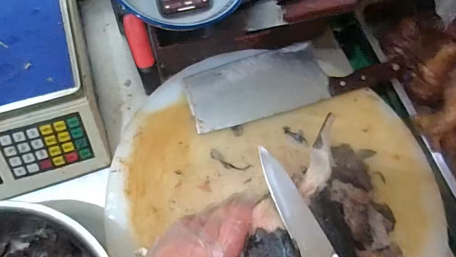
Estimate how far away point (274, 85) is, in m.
0.531
